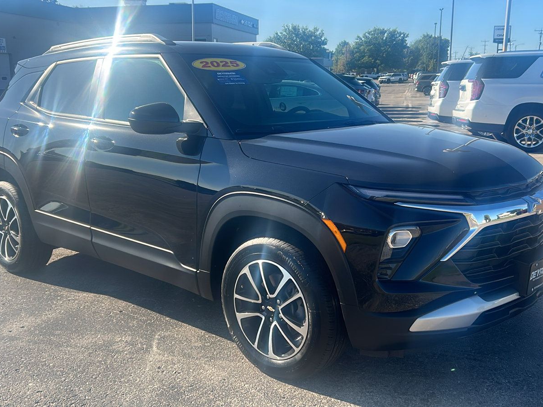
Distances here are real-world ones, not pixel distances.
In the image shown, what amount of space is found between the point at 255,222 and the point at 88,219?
1484 mm

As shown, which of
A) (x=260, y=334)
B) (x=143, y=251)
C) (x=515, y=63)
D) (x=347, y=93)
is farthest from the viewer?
(x=515, y=63)

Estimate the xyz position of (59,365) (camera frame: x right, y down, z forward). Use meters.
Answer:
(-1.21, 0.92, 3.19)

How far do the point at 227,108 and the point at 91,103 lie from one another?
126 cm

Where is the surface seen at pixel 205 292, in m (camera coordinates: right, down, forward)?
(-0.39, 0.53, 3.28)

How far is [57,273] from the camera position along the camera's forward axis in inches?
187

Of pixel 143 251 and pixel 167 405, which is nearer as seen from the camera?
pixel 167 405

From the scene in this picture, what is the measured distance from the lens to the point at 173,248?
11.1 feet

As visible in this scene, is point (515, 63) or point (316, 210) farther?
point (515, 63)

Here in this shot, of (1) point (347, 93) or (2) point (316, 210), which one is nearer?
(2) point (316, 210)

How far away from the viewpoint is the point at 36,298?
4.18m

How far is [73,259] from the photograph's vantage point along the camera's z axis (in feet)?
16.9

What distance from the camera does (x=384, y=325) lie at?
2535 millimetres

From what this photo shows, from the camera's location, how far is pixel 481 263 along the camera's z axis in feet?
8.42

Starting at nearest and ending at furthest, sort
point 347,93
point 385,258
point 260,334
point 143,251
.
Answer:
point 385,258
point 260,334
point 143,251
point 347,93

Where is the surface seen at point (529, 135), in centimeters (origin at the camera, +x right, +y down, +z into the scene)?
(529, -139, 1124)

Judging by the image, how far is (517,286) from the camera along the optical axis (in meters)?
2.71

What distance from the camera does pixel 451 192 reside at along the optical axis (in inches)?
100

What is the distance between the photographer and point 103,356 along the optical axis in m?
3.28

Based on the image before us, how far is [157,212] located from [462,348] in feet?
6.55

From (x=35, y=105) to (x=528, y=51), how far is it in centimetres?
1030

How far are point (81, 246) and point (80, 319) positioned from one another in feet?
1.79

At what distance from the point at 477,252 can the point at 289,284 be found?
36.2 inches
